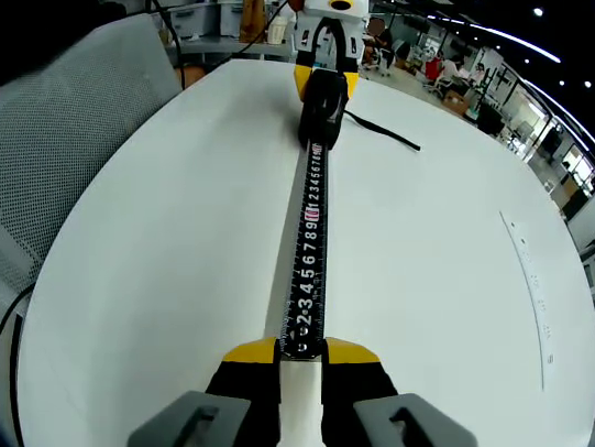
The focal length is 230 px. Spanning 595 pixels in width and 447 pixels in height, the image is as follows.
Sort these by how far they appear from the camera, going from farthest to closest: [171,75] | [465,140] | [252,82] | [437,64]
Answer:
[437,64], [465,140], [252,82], [171,75]

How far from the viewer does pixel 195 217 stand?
17.9cm

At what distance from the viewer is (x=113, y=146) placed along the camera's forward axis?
9.44 inches

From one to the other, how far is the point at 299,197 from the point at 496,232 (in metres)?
0.28

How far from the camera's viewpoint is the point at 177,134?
246 mm

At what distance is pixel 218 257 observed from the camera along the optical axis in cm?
16.1

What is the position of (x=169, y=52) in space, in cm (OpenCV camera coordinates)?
(-65.5, -87.3, 80.7)

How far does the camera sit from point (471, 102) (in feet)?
10.66

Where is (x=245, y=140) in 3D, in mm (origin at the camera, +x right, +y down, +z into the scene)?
(-60, -96, 254)

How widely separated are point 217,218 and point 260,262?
0.05 meters

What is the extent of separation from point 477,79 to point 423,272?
5.64 metres

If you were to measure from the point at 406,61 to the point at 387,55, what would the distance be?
4.401 feet

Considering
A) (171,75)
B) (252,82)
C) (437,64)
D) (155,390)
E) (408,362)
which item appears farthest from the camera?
(437,64)

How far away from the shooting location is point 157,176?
19.9cm

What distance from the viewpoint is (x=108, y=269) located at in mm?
135

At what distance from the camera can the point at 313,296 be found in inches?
5.12

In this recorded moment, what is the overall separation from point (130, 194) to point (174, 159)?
0.06 metres

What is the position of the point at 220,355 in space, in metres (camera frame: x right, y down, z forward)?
(-0.048, 0.080, 0.121)

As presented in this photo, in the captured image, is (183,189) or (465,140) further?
(465,140)

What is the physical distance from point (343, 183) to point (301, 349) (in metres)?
0.17

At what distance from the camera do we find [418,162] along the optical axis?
294 millimetres

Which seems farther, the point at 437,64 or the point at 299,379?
the point at 437,64

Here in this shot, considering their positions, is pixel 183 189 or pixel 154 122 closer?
pixel 183 189
